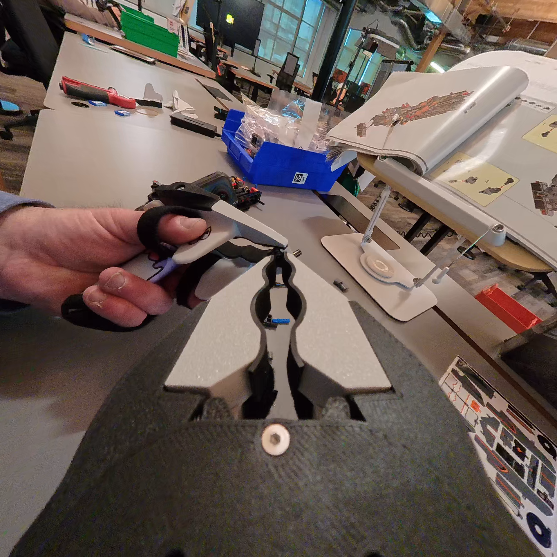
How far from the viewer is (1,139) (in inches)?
63.51

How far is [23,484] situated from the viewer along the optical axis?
0.148m

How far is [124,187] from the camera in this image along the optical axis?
0.399 m

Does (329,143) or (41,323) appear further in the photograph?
(329,143)

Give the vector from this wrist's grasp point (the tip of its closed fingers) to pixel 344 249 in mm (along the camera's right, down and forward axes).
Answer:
(138, -47, 336)

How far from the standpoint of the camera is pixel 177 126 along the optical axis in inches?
27.54

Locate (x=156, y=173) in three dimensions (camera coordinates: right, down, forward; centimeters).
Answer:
(-24.2, -20.9, 46.5)

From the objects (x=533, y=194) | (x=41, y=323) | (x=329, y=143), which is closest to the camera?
(x=41, y=323)

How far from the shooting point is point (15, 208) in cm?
16.1

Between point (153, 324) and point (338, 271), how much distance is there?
0.310m

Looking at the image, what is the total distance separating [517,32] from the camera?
16.118 ft

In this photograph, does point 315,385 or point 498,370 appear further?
point 498,370

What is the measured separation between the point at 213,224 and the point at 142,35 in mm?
1911

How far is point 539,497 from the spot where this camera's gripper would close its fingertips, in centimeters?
38.5

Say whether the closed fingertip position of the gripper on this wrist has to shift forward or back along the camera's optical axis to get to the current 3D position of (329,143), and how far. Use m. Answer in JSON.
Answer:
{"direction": "forward", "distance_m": 0.323}

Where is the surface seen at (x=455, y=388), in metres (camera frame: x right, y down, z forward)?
(0.243, 0.150, 0.321)

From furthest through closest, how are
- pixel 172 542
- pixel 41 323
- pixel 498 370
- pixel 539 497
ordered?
pixel 498 370 → pixel 539 497 → pixel 41 323 → pixel 172 542

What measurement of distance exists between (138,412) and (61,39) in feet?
7.139

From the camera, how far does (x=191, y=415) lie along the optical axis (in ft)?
0.188

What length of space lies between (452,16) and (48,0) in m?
7.374

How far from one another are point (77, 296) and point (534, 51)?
323.57 inches

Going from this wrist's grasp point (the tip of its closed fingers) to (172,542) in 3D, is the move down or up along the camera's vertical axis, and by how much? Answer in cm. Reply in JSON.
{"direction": "down", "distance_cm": 5.7}

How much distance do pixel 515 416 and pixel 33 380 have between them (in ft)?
1.793

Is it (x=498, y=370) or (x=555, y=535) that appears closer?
(x=555, y=535)

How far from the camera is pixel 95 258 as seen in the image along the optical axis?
167 millimetres

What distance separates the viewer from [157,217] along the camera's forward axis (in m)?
0.161

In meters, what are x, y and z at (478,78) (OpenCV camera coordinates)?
(0.301, -0.300, 0.351)
